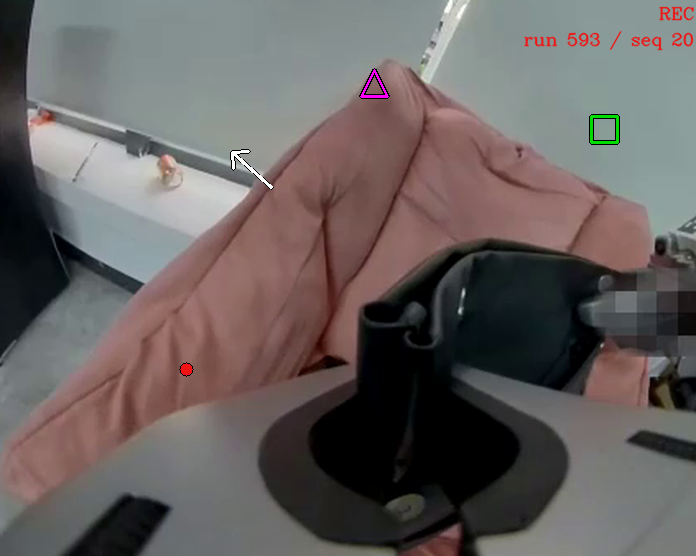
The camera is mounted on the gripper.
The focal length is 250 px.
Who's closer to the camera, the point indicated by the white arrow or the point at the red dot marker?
the point at the red dot marker
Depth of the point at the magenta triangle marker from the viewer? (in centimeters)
32.7 centimeters
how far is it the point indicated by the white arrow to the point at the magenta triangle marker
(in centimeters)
48.8 centimeters
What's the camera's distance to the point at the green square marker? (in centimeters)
39.3 centimeters
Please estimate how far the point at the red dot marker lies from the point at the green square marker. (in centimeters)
100.5 centimeters
